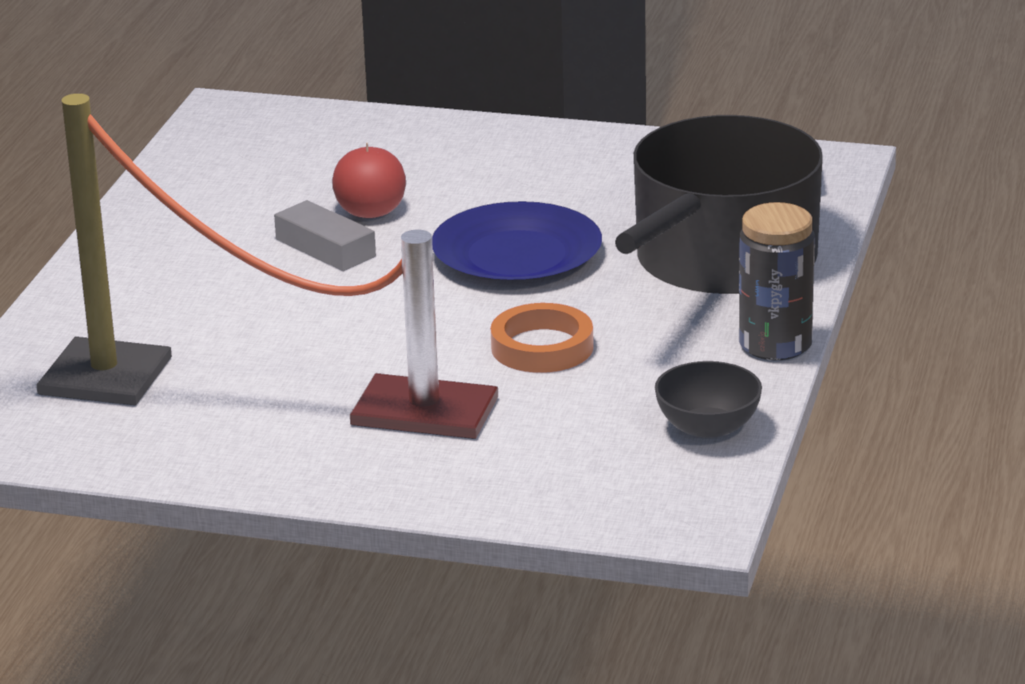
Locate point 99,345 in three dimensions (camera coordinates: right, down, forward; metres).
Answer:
(-0.411, 0.004, 3.007)

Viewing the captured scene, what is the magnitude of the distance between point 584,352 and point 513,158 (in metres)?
0.482

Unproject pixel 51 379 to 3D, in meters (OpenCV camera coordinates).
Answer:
(-0.459, 0.037, 3.008)

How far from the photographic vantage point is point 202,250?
327.8cm

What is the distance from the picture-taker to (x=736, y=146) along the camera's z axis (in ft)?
10.774

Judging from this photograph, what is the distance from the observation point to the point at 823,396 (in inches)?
186.40

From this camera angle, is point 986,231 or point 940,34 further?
point 940,34

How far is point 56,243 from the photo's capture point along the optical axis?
17.299 feet

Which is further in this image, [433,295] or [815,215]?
[815,215]

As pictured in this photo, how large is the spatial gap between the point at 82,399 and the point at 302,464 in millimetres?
263

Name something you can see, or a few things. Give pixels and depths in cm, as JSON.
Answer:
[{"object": "jar", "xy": [776, 281], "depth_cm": 297.9}, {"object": "pot", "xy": [714, 167], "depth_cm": 329.7}]

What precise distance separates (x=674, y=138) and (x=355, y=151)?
1.154ft

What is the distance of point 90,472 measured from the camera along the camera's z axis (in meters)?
2.878

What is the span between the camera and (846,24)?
6019mm

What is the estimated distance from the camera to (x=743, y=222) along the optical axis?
298.4cm

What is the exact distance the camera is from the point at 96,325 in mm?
2996

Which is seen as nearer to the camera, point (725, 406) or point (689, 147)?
point (725, 406)

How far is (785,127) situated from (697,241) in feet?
0.650
